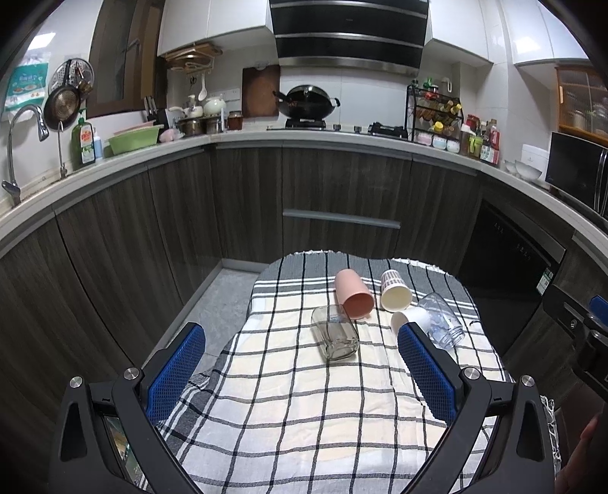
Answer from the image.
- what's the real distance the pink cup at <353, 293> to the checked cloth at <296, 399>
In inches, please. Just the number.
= 9.2
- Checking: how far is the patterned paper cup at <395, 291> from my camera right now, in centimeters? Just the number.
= 48.2
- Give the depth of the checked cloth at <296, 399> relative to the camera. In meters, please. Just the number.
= 0.328
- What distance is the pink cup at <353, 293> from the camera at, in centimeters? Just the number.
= 45.9
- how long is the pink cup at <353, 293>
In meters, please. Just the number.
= 0.121
